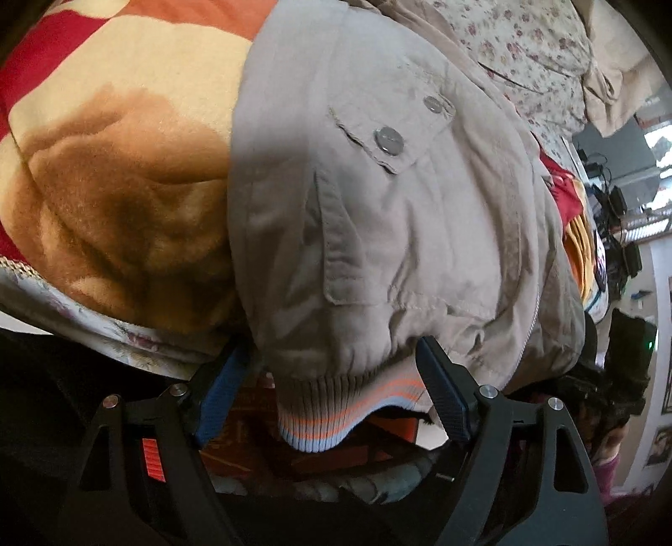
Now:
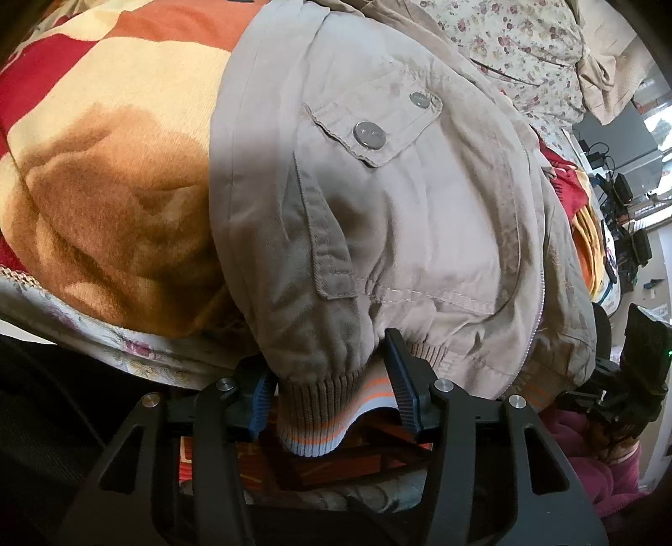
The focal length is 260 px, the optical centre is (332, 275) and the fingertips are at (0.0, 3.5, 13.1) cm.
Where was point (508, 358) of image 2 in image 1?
[506, 360]
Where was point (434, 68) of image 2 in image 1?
[449, 73]
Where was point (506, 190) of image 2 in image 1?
[511, 201]
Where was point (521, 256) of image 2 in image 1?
[521, 265]
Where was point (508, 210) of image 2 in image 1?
[512, 220]
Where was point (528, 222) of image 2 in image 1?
[530, 233]
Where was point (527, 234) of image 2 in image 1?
[528, 245]
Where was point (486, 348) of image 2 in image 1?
[485, 349]
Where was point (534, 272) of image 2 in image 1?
[532, 281]
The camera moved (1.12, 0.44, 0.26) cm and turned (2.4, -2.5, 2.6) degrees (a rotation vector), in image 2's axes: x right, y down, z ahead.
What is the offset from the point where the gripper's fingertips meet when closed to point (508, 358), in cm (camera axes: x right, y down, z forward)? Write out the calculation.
Match in image 1: (506, 360)
Lens distortion: too large to triangulate
Estimated depth: about 11.4 cm
Right of the camera: about 9.7 cm
Down from the camera: about 4.6 cm
Offset = (right, down, depth) - fingertips = (9.7, 4.6, 11.4) - (0.0, 3.5, 13.1) = (9.7, 1.1, -1.7) cm
Would closing now pinch that exact spot? no
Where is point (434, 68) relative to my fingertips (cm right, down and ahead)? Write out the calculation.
Match in image 1: (449, 73)
Lens distortion: too large to triangulate
Estimated depth: about 14.2 cm
Right of the camera: about 8.0 cm
Down from the camera: about -16.1 cm
Offset = (right, down, depth) - fingertips = (8.0, -16.1, 14.2) - (0.0, 3.5, 13.1) = (8.0, -19.6, 1.1) cm
Would closing now pinch that exact spot? no
